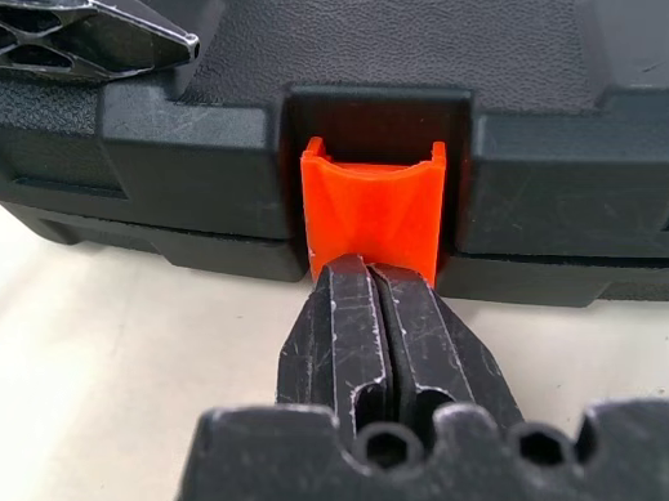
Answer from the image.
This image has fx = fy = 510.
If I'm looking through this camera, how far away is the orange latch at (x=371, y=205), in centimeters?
It's 9.4 centimeters away.
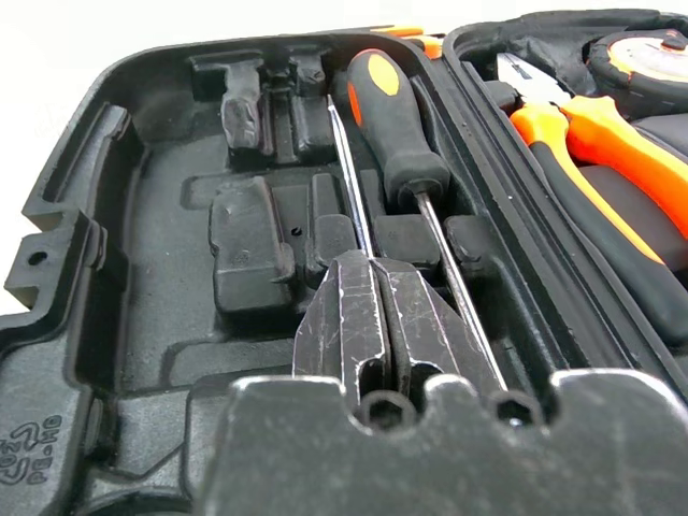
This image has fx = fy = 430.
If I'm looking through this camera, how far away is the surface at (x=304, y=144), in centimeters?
It's 17.2 centimeters away.
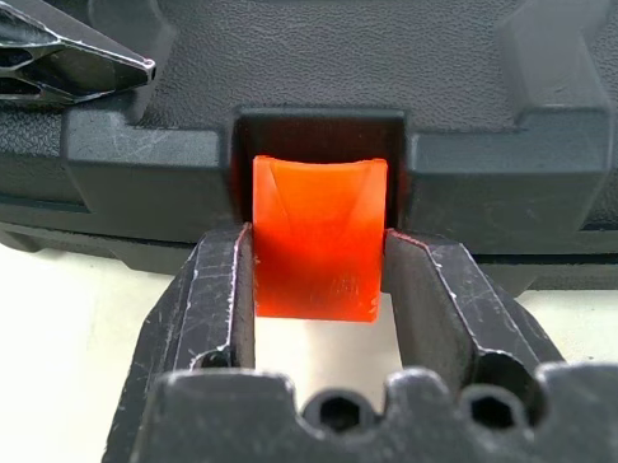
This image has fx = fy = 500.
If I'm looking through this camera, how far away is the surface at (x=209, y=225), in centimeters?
It's 12.0 centimeters away.
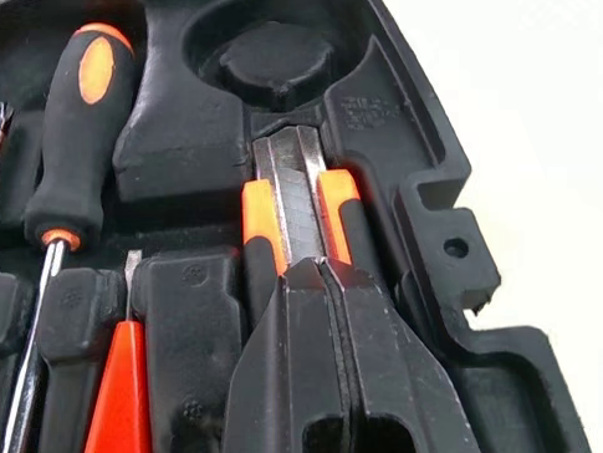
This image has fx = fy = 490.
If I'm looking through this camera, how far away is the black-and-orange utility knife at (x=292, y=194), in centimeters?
It's 12.3 centimeters away.
